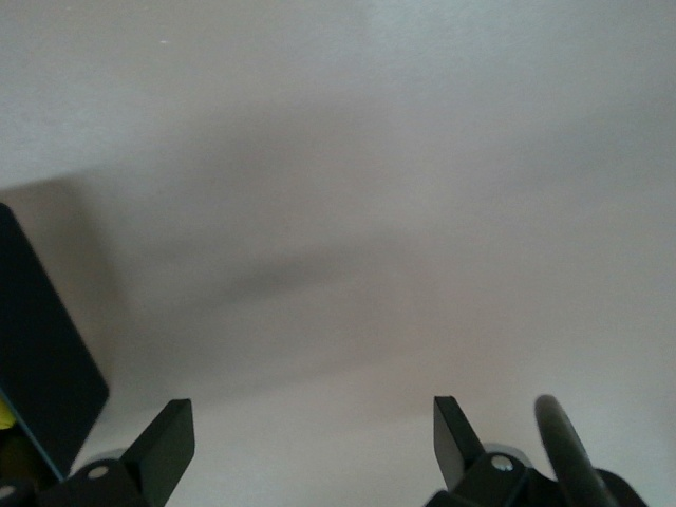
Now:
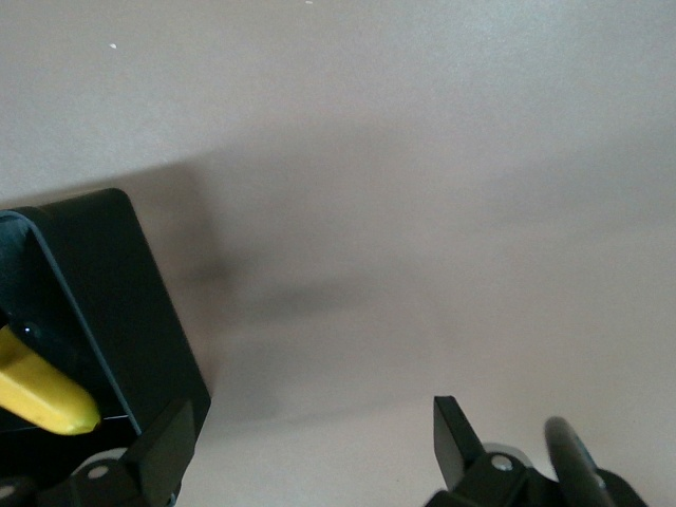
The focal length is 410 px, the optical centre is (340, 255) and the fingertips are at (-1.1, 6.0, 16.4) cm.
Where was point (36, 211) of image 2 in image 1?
out of view
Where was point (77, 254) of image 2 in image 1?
out of view
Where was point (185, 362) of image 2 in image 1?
[83, 365]
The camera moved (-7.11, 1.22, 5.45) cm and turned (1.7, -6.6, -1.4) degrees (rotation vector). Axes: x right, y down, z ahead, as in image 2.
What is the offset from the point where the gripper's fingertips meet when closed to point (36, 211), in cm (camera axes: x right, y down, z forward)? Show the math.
Same point in image 1: out of view, so can't triangulate
Estimated depth ≈ 23.9 cm
Right of the camera ≈ -18.0 cm
Down from the camera ≈ -2.6 cm
From the fingertips = (right, down, depth) − fingertips = (-18.0, -2.6, 23.9) − (-1.1, 6.0, 16.4) = (-16.9, -8.6, 7.5) cm
If I closed now, would that point be between the fingertips? no
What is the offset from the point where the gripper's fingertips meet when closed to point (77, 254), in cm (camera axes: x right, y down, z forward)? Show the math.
Same point in image 1: out of view, so can't triangulate
Estimated depth ≈ 25.7 cm
Right of the camera ≈ -16.7 cm
Down from the camera ≈ -0.1 cm
From the fingertips = (right, down, depth) − fingertips = (-16.7, -0.1, 25.7) − (-1.1, 6.0, 16.4) = (-15.6, -6.1, 9.3) cm
If I closed now, would that point be between the fingertips? no
